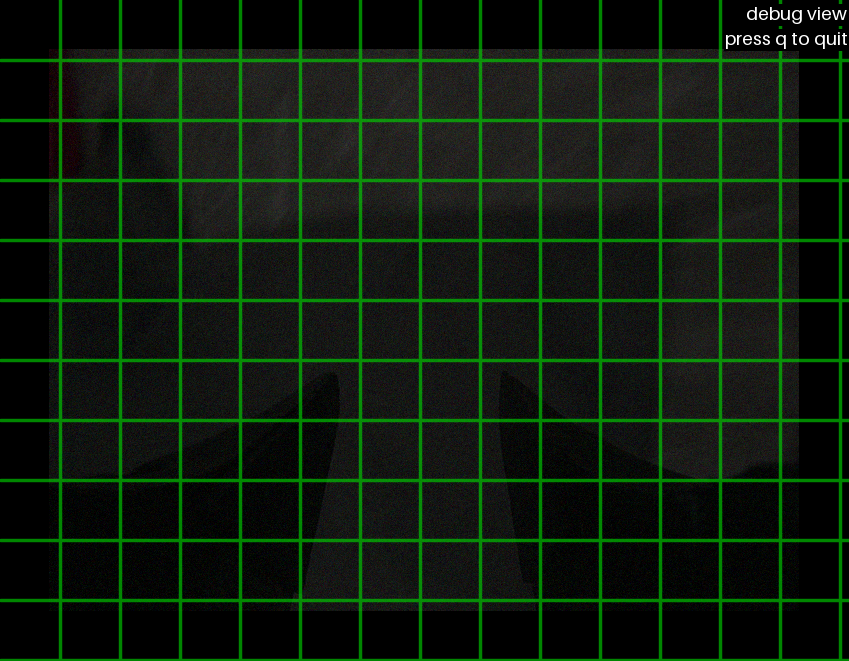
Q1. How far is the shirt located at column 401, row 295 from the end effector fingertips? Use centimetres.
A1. ~18.9 cm.

